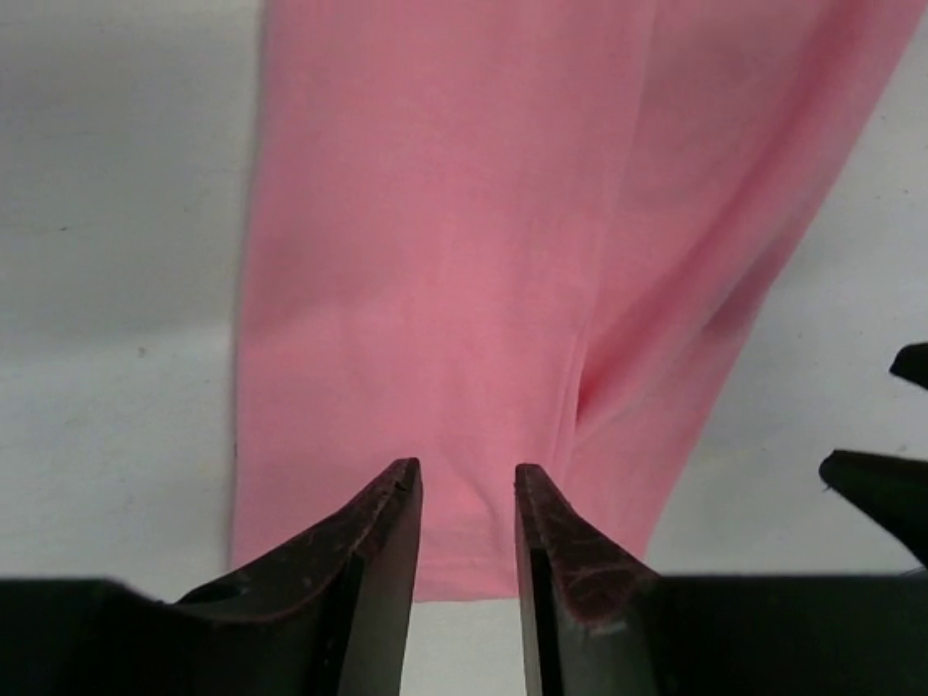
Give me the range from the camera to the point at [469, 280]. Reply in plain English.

Roughly 0.22m from the viewpoint.

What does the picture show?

A piece of pink fabric with a fold in it lies on a pale surface, with dark gripper jaws at the bottom and dark pointed shapes at the right edge.

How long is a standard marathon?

About 42.2 kilometres

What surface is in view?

It is a pale, whitish surface with a few small dark specks.

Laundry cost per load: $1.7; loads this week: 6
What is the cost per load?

$1.7

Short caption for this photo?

Pink fabric below a dark gripper

